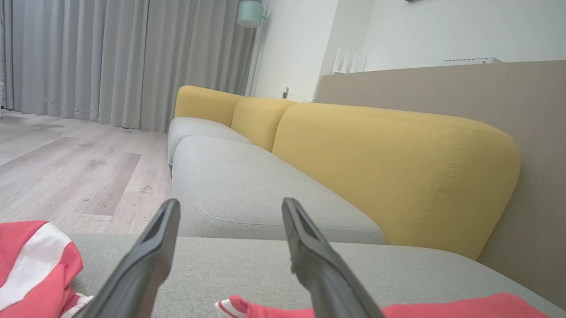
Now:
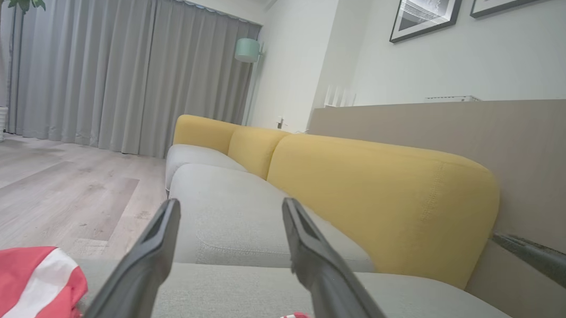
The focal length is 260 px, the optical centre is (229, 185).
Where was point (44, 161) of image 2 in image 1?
[44, 137]
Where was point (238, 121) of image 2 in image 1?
[242, 91]
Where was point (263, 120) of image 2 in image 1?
[268, 89]
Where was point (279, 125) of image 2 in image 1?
[284, 95]
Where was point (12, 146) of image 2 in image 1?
[11, 122]
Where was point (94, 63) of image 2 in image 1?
[89, 33]
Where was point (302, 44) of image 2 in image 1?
[310, 5]
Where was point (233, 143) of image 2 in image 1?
[236, 114]
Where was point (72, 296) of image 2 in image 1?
[65, 274]
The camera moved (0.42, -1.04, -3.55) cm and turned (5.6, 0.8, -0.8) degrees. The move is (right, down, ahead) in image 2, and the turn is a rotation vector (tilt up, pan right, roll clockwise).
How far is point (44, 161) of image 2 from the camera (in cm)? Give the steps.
In image 1: (44, 137)
Lens distortion: small
Without the rotation = (44, 137) rotated by (-5.6, -0.8, 0.8) degrees = (42, 160)
Disparity in x = 42 - 44 = -2 px, too small to triangulate
Depth: about 224.3 cm
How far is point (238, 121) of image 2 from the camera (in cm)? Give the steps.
In image 1: (242, 91)
Lens distortion: small
Without the rotation = (242, 91) rotated by (-5.6, -0.8, 0.8) degrees = (239, 119)
Disparity in y = 119 - 121 = -2 px, too small to triangulate
Depth: about 375.5 cm
